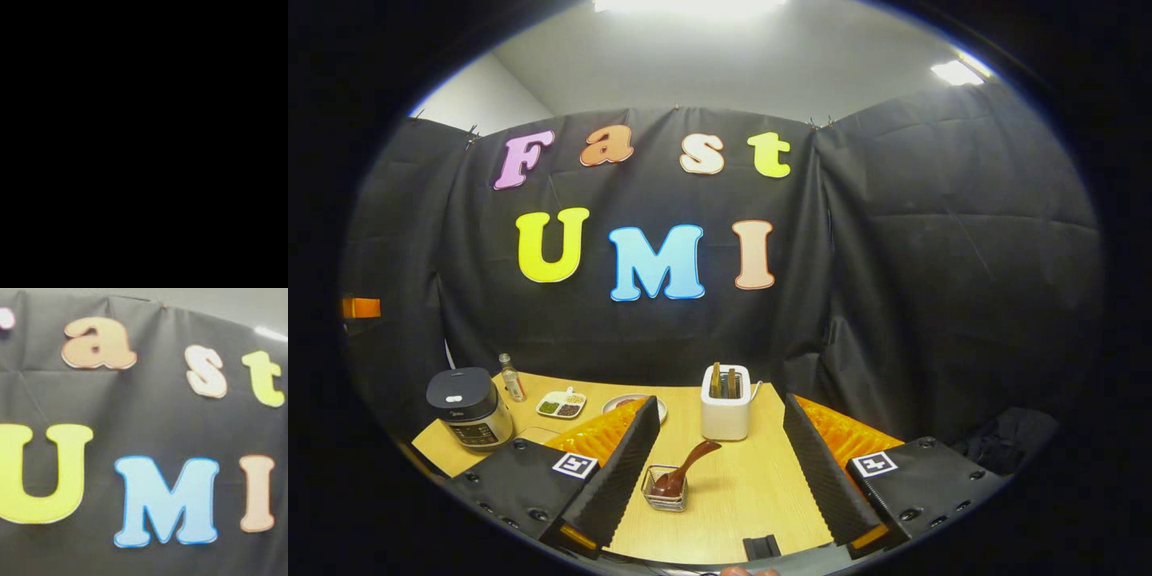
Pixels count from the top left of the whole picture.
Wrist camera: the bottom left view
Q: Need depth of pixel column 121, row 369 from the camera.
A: 1101mm
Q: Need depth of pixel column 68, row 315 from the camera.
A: 1089mm
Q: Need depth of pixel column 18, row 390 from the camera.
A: 948mm
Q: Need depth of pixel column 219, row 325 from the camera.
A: 1352mm
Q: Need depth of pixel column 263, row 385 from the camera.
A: 1349mm
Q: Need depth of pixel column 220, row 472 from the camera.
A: 1155mm
